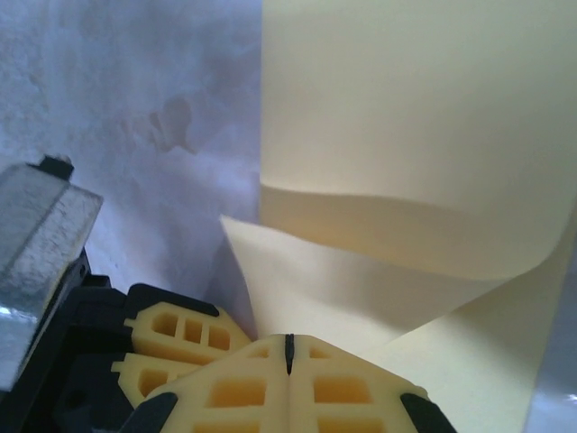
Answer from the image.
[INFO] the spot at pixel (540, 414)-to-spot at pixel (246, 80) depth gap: 5.0 cm.
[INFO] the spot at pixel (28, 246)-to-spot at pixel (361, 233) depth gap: 3.6 cm.
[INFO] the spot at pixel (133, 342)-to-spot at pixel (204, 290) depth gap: 5.3 cm.
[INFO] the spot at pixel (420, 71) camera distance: 9.5 cm.
